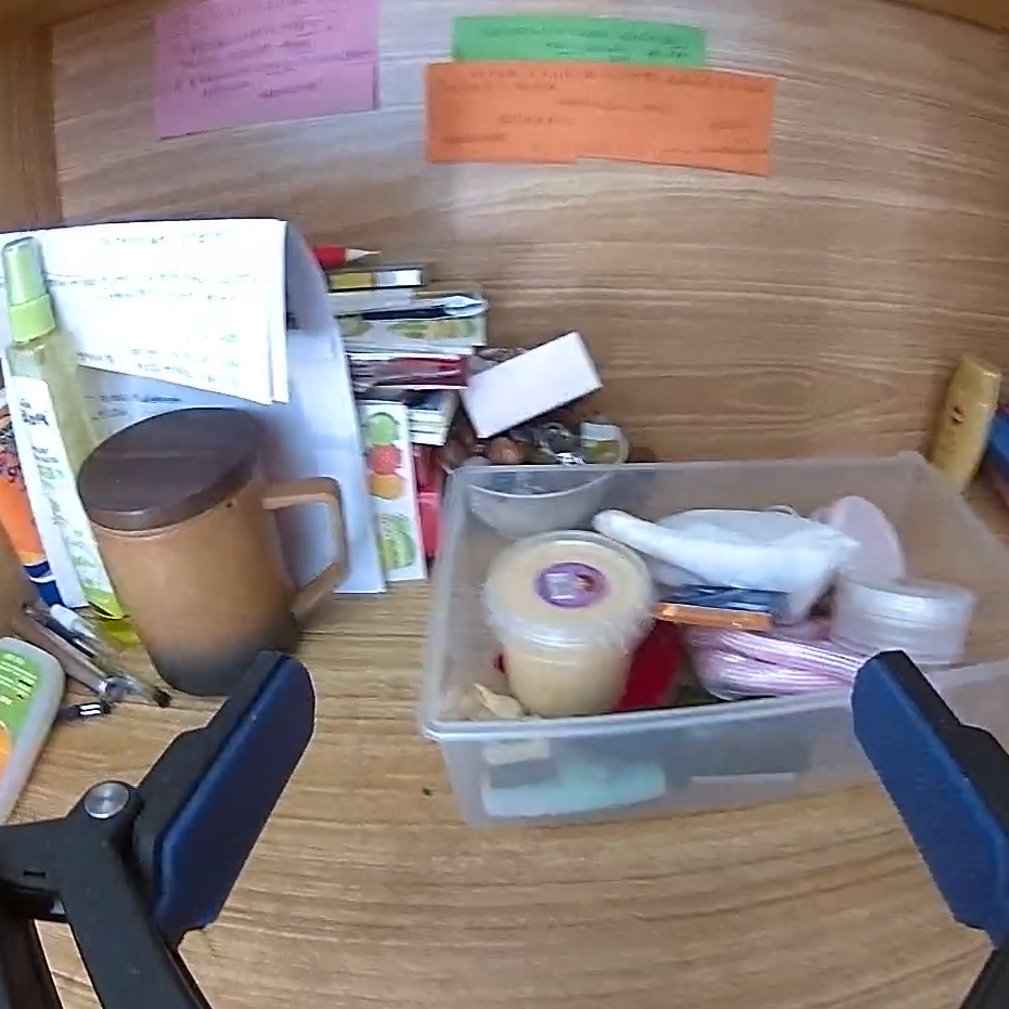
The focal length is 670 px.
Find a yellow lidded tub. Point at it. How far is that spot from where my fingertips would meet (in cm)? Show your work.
Where the fingertips would meet: pixel (583, 644), depth ≈ 13.1 cm
Yellow lidded tub: pixel (568, 611), depth ≈ 25.1 cm
Ahead = object depth − fingertip depth = 25.1 − 13.1 = 12.0 cm
Right of the fingertips ≈ -0.6 cm
Down from the fingertips ≈ 1.9 cm
Straight-line distance = √(ahead² + right² + down²) = √(12.0² + (-0.6)² + 1.9²) = 12.2 cm
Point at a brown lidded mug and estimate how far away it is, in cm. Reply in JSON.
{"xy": [206, 552], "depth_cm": 24.0}
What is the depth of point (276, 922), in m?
0.18
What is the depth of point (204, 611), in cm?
25.0
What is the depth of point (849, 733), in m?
0.22
